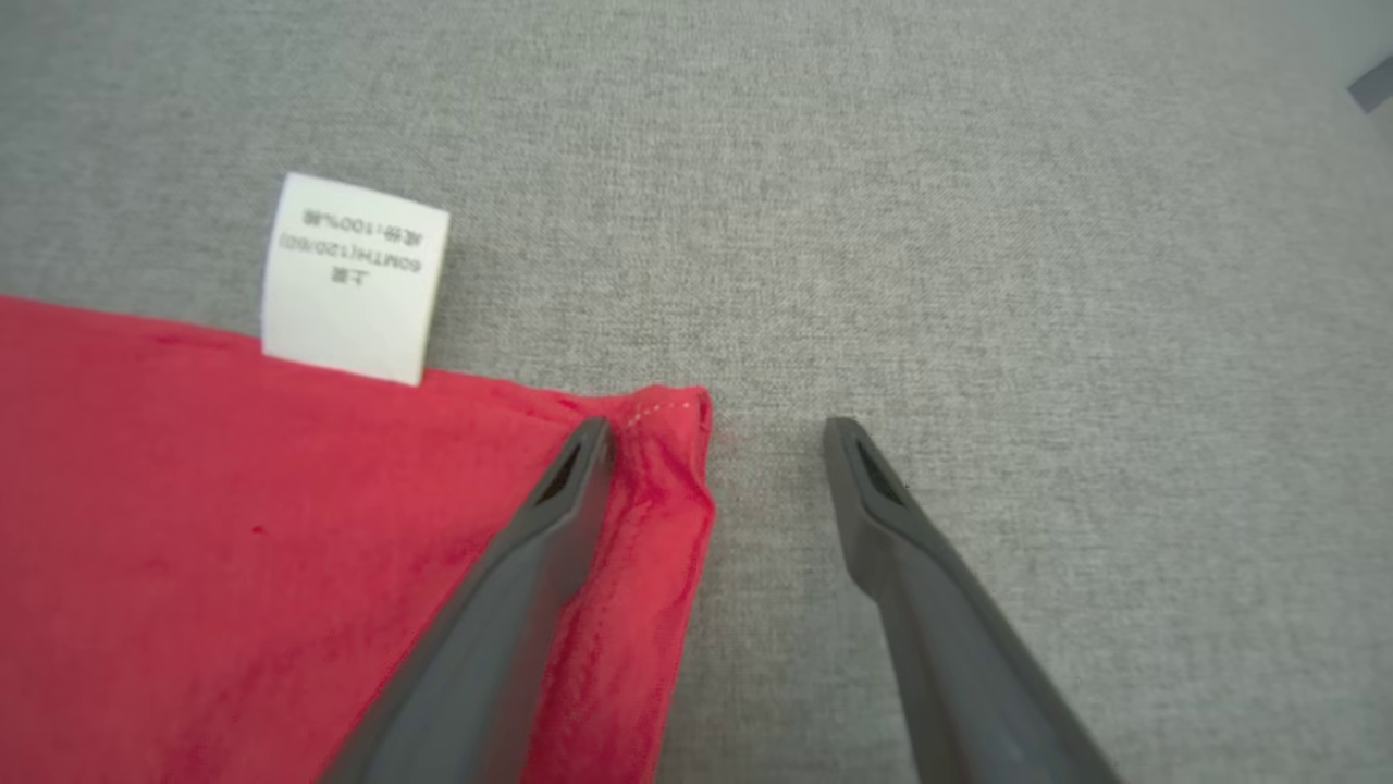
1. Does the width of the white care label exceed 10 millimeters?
yes
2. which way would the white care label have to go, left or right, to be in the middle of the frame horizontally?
right
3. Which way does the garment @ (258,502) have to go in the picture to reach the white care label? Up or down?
up
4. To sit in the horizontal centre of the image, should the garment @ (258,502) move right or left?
right
